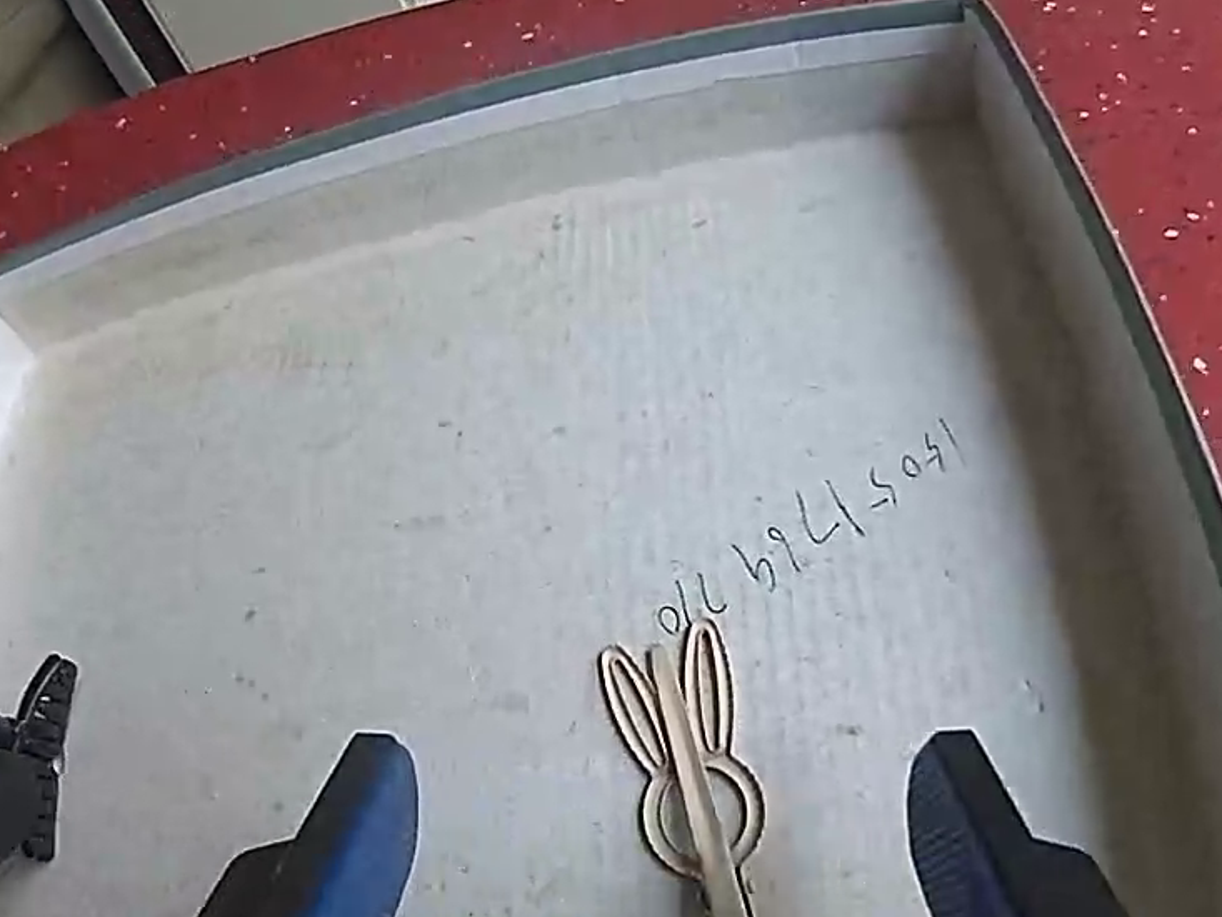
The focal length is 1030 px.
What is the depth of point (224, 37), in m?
0.894
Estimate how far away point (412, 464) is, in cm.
21.3
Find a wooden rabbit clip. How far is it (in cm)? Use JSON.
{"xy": [671, 711], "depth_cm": 16.9}
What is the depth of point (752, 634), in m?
0.175
